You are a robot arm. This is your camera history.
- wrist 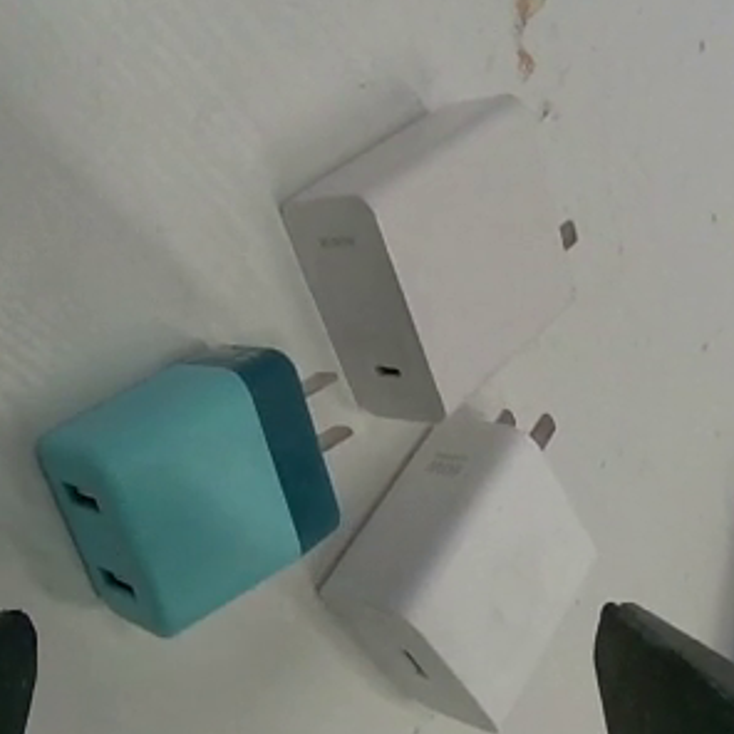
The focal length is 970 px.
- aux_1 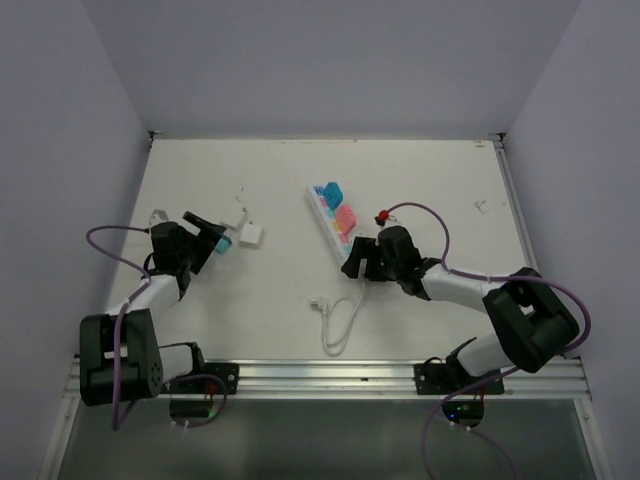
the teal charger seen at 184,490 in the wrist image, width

2 inches

